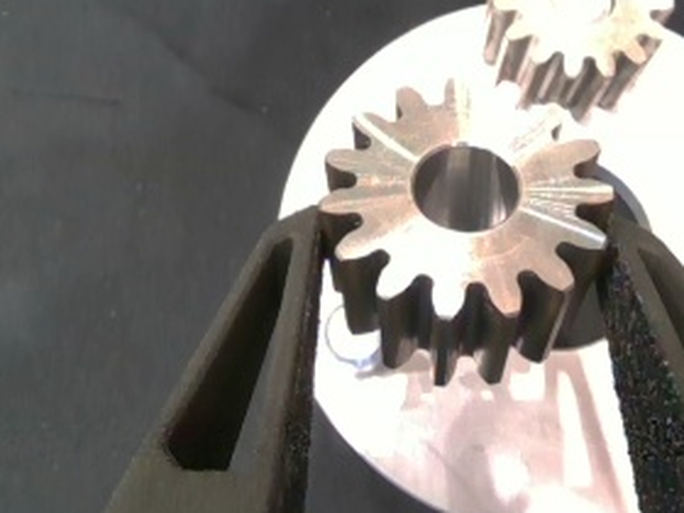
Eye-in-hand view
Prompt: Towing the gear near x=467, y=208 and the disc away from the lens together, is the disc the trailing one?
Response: No.

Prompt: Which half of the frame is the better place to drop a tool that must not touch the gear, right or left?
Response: Left.

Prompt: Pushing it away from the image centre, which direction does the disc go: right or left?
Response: Right.

